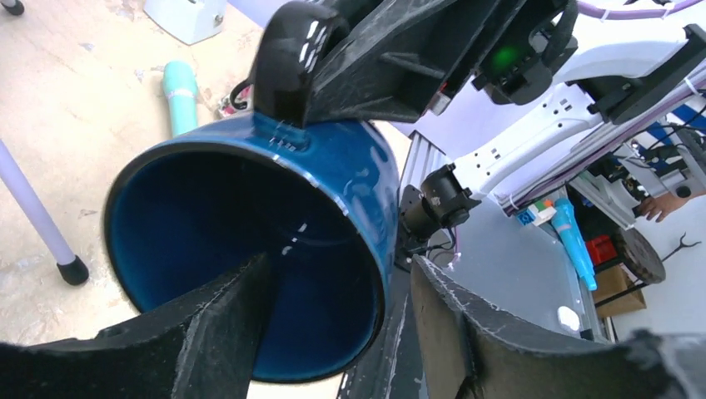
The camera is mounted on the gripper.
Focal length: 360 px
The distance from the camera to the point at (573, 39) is 0.278 m.
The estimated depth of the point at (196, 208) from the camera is 0.138 m.
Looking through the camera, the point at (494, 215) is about 0.845 m away.
